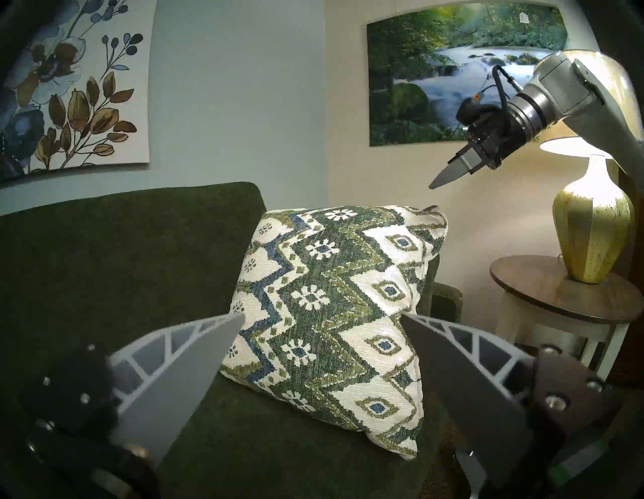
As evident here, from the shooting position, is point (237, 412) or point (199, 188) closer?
point (237, 412)

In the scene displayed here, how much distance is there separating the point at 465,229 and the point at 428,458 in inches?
50.37

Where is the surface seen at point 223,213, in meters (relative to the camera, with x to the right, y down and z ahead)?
(-0.301, -0.116, 0.739)

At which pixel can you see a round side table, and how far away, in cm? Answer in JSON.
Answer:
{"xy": [556, 292], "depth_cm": 62.7}

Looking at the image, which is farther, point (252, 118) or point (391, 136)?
point (391, 136)

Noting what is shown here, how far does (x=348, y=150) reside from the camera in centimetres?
164.5

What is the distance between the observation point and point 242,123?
114.4cm

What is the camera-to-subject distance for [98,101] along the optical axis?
0.633 m

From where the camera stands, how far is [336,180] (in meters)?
1.750

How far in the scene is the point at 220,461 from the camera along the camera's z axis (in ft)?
1.018

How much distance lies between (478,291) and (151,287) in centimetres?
159.6

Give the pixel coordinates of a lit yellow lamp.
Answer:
(591, 222)

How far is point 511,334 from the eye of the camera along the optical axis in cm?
75.1

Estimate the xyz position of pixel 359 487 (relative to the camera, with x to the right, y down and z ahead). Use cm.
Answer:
(5.3, 33.1, 28.7)

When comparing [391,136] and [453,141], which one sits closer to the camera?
[453,141]

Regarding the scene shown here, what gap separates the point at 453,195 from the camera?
1352mm

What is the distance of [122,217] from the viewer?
52.8 centimetres

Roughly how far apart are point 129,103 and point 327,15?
1518 mm

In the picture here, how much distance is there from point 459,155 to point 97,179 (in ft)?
3.438
